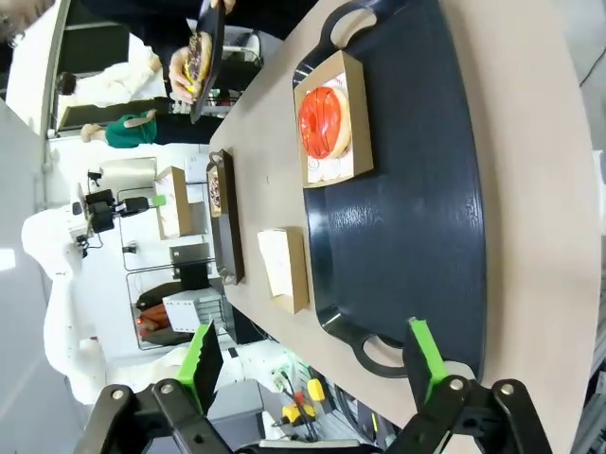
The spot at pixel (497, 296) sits 24.8 cm from the camera.
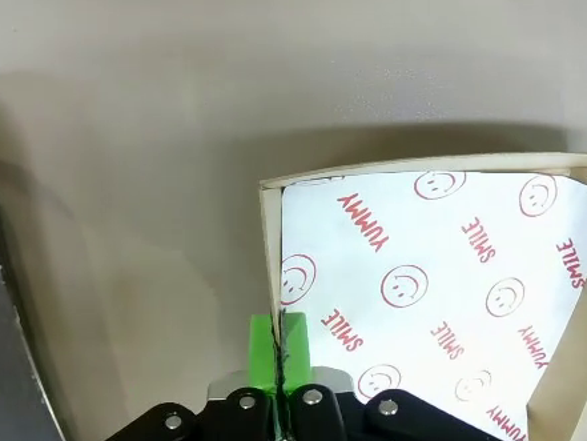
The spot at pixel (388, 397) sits 10.8 cm from the camera.
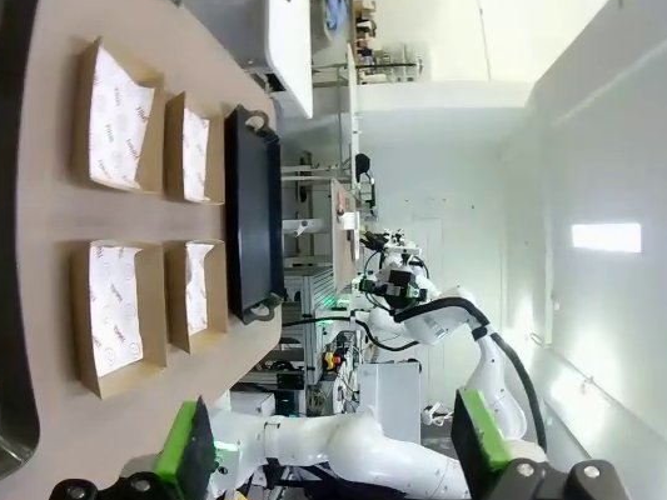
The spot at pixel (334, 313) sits 271.6 cm from the camera.
